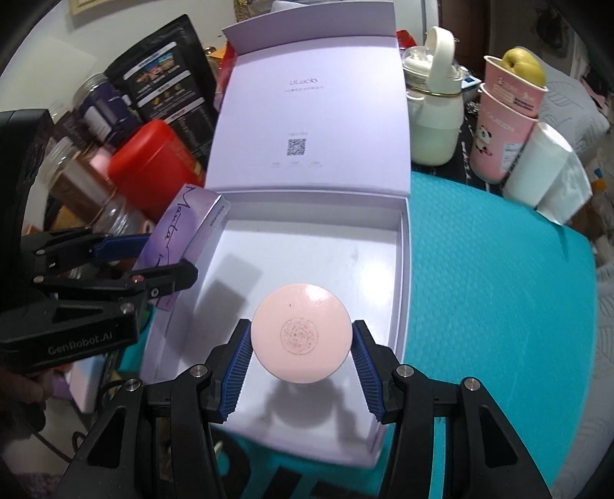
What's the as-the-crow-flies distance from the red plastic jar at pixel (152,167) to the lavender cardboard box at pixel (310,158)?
177 mm

